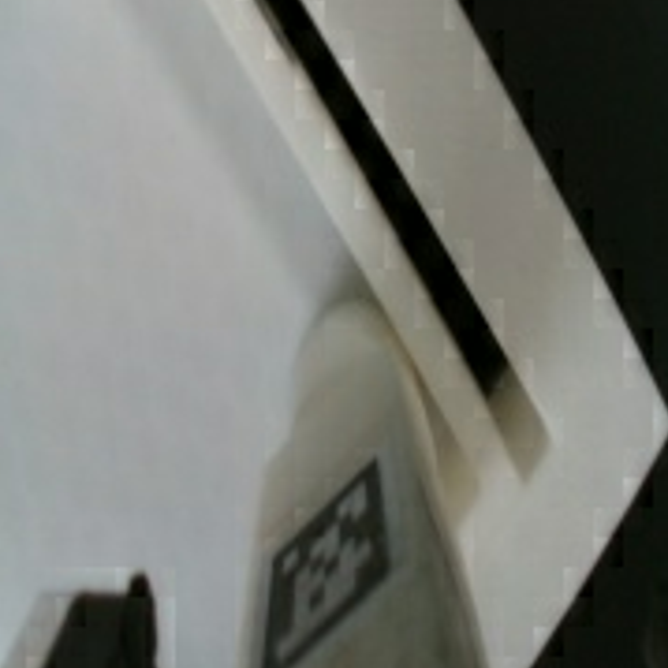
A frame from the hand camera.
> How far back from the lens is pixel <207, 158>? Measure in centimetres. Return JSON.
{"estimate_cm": 13.6}
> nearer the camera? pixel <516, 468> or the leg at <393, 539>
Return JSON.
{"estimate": "leg at <393, 539>"}
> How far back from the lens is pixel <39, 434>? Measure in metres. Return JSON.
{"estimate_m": 0.146}
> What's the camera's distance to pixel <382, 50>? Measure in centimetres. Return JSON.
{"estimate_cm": 11.0}
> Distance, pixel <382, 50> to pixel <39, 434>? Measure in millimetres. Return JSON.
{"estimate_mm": 98}
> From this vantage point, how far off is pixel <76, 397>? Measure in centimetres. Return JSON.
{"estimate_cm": 14.5}
